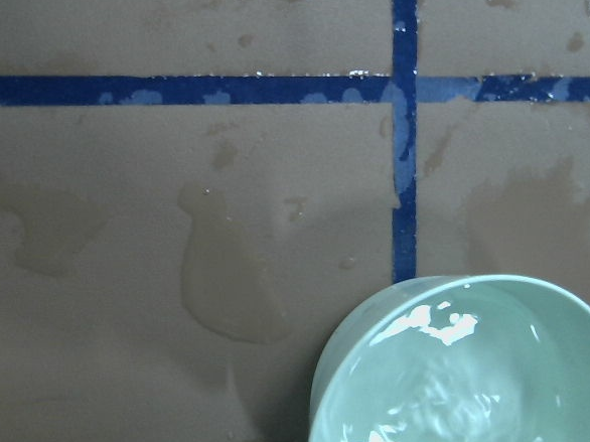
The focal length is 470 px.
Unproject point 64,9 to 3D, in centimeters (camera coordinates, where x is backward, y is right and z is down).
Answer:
(-15.6, -7.7, -7.1)

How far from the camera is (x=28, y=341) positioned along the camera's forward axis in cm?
16.7

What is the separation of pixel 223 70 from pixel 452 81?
89 millimetres

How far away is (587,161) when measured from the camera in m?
0.198

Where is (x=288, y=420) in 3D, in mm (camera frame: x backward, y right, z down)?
(-189, -3, 81)

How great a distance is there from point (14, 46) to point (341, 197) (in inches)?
4.91

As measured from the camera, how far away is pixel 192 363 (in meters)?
0.179

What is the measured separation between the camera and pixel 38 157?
0.526 feet

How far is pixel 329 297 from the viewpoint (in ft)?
0.610

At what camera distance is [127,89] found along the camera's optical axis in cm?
16.3

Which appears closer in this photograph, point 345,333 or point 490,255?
point 345,333

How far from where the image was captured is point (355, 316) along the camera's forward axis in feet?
0.588

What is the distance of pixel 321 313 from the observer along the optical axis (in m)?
0.186

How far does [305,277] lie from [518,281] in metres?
0.076

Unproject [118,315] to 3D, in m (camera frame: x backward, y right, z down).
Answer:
(-0.172, -0.065, 0.035)

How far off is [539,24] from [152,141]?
158 millimetres

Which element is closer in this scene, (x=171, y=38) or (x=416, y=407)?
(x=171, y=38)

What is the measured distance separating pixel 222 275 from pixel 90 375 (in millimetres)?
61

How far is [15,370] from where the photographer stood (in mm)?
168

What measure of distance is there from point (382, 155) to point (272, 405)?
4.26 inches

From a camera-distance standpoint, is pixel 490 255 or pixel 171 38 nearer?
pixel 171 38
